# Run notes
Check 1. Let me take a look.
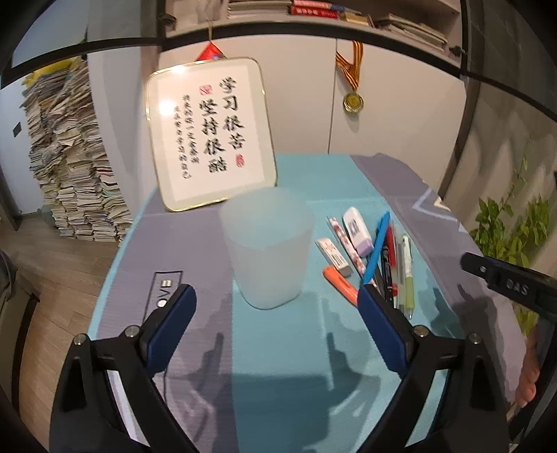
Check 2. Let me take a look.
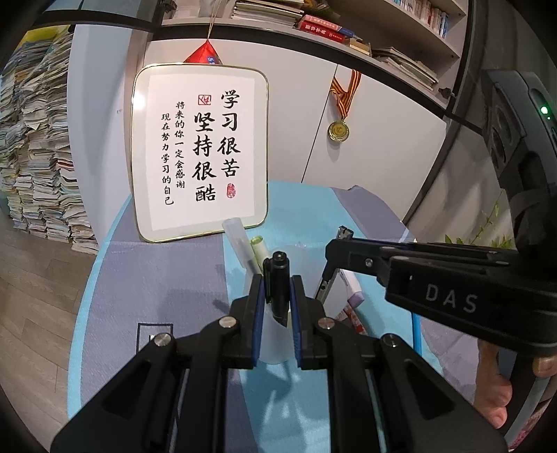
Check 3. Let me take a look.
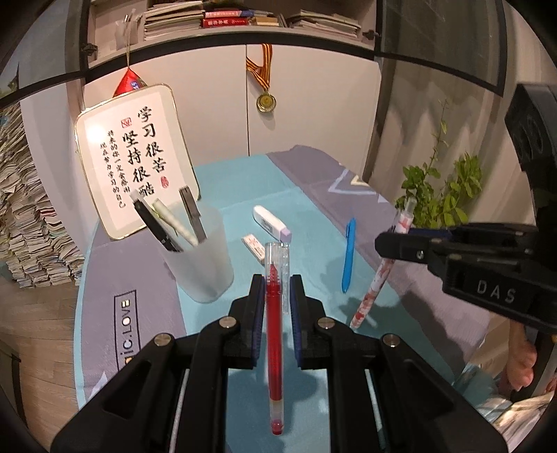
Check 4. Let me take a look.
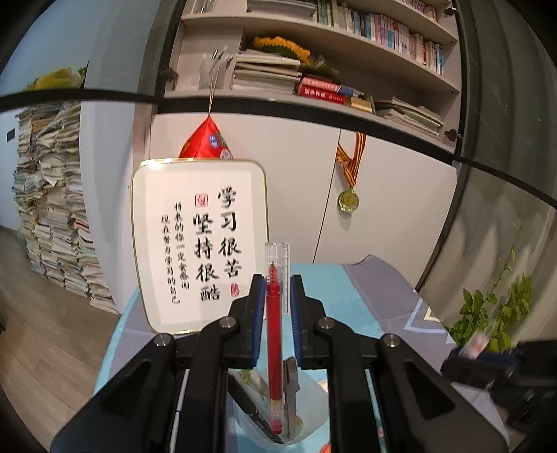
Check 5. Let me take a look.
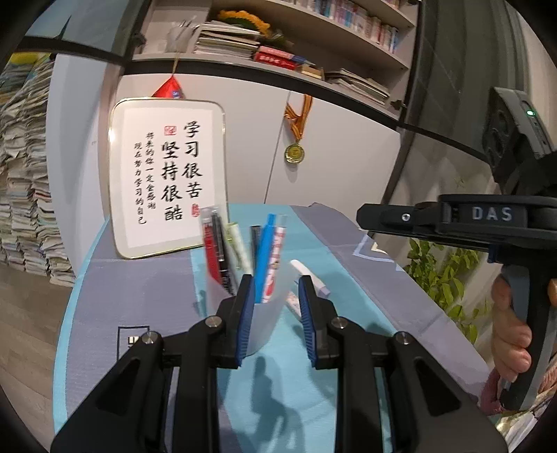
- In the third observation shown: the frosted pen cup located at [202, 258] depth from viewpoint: 0.185 m
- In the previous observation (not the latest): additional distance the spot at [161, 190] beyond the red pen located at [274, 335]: 0.138 m
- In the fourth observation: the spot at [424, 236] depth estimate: 0.694 m
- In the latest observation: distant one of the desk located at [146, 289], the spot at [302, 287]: the desk located at [146, 289]
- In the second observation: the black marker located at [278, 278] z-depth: 0.108 m
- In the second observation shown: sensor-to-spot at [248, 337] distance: 0.073 m
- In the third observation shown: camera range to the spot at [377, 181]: 0.974 m
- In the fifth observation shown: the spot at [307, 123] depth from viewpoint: 0.617 m
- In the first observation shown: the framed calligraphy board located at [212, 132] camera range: 0.294 m
